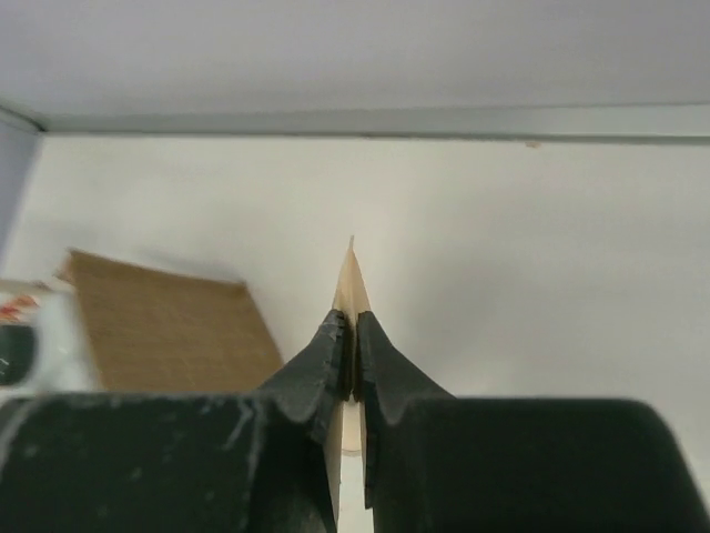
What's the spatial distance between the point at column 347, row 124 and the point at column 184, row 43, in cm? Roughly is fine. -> About 14 cm.
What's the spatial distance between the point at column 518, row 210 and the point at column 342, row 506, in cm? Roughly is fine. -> About 24 cm.
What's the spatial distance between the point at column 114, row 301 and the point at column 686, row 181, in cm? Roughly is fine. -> About 35 cm.
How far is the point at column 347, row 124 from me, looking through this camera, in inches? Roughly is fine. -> About 15 in.
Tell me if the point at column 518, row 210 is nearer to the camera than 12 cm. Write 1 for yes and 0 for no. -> 0
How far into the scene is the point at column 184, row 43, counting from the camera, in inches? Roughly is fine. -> About 13 in.
